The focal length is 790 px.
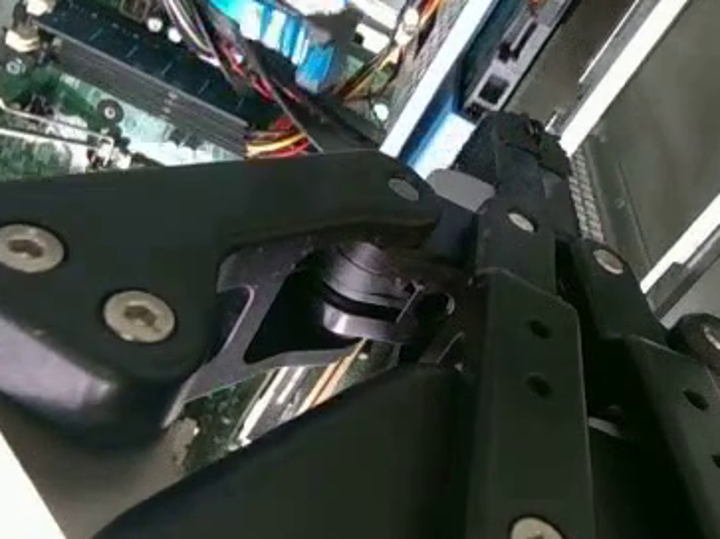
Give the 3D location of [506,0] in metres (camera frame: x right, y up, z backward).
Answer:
(0.037, 0.067, -0.190)

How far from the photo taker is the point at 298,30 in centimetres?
16.0

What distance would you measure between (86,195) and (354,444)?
0.037 m

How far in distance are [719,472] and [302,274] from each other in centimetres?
5.8

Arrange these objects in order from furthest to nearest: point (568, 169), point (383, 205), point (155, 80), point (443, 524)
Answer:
point (155, 80) → point (568, 169) → point (383, 205) → point (443, 524)

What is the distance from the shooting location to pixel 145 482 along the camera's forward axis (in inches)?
2.81

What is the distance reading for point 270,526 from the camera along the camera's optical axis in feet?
0.213

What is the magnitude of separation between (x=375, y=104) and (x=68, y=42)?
0.428ft

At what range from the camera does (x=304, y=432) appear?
74mm

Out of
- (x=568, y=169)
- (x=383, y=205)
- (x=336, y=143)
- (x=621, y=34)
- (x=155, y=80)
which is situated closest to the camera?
(x=383, y=205)

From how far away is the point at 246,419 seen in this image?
0.382 metres

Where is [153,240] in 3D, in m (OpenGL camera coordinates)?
(-0.021, 0.003, -0.083)

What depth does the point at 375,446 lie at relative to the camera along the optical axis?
76 millimetres

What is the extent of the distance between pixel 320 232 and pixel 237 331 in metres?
0.016

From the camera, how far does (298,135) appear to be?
0.968 ft

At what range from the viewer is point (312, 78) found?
0.517ft

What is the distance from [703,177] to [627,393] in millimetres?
177

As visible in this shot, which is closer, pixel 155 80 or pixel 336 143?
pixel 336 143

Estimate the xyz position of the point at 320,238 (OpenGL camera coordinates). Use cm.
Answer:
(-0.5, 0.4, -10.0)

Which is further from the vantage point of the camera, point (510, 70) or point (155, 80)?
point (155, 80)

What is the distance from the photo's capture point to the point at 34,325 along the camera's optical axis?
6.9 centimetres

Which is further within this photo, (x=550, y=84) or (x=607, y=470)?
(x=550, y=84)
